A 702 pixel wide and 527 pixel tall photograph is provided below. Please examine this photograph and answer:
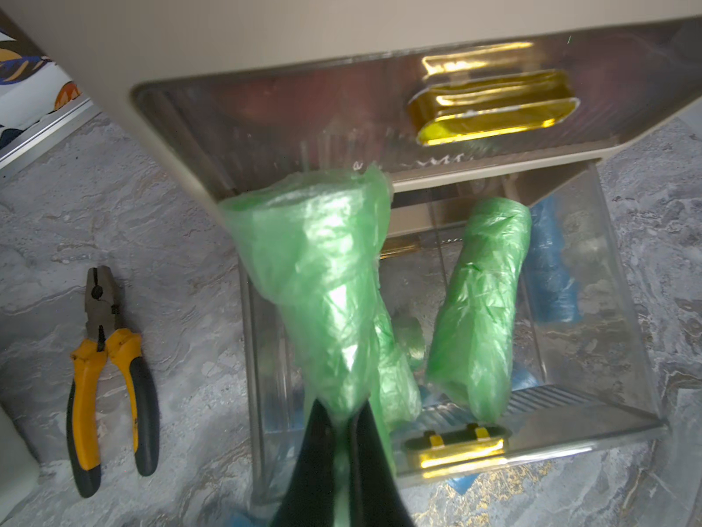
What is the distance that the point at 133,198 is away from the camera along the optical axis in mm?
283

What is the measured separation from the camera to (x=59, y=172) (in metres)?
0.283

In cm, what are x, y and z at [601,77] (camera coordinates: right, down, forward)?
(7.7, -5.4, 9.0)

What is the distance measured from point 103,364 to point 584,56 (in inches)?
13.59

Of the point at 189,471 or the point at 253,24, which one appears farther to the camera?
the point at 189,471

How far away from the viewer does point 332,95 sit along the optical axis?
0.074 m

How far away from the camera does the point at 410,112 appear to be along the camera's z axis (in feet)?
0.282

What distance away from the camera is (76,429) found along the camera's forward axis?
0.737 ft

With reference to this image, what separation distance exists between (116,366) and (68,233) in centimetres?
13.6

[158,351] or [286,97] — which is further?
[158,351]

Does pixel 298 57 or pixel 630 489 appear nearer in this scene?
pixel 298 57

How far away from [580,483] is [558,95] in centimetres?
31.0

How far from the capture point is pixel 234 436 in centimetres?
24.8

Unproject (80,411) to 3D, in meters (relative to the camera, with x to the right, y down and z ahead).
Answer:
(-0.211, 0.108, 0.229)

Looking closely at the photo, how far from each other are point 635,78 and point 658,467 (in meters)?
0.330

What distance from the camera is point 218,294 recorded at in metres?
0.270

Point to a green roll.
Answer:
(317, 273)

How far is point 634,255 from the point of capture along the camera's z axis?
310 millimetres
